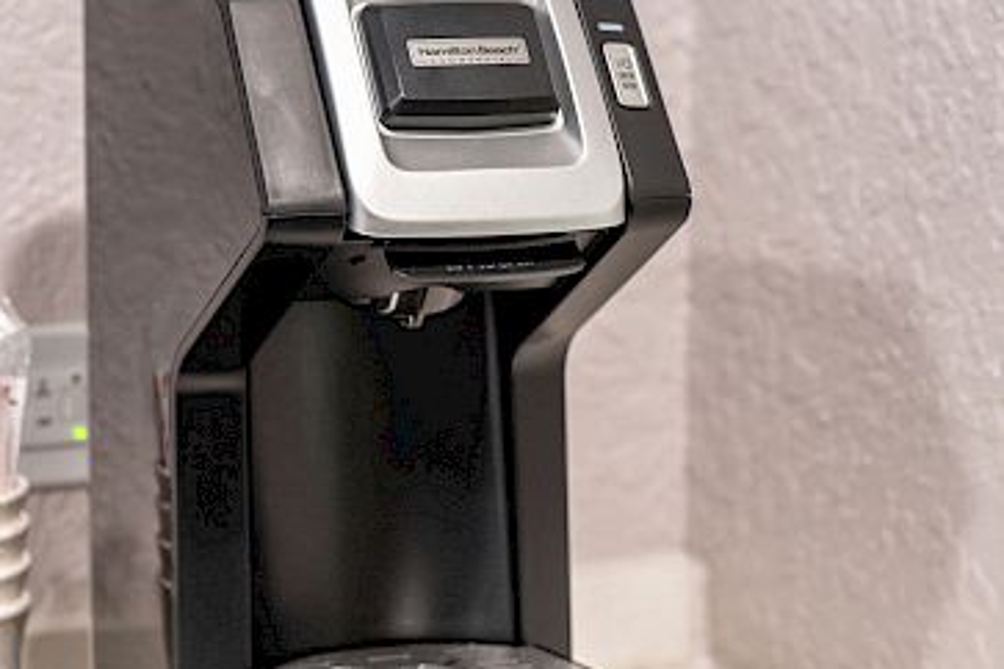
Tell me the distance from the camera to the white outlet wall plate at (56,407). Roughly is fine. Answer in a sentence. That's 1.4 m.
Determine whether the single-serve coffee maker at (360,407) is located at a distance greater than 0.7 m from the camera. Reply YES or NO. YES
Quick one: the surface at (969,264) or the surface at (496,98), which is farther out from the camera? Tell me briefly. Probably the surface at (969,264).
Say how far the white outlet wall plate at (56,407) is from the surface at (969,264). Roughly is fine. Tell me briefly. Roughly 0.3 m in a straight line.
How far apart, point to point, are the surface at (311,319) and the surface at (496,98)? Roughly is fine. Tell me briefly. Around 0.1 m, point to point.
